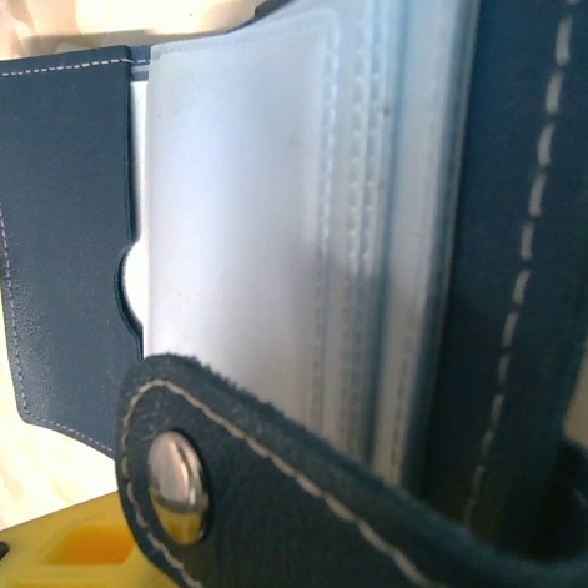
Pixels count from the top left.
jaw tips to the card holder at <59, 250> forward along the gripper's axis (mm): 49
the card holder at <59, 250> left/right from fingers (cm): left 5.7
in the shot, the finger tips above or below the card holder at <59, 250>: below
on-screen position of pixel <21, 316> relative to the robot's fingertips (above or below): above
